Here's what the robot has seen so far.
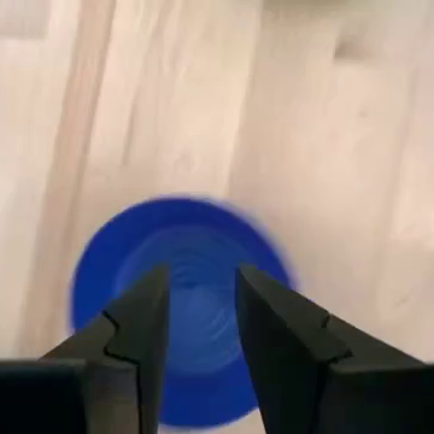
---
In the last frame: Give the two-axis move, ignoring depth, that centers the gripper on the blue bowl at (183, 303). left 0.1 inches, down 2.8 inches
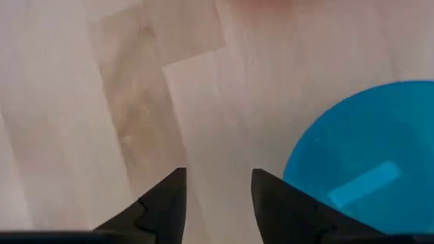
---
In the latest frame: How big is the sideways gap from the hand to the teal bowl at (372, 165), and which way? right 3.5 inches
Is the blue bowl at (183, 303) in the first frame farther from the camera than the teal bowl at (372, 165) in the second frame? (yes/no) yes
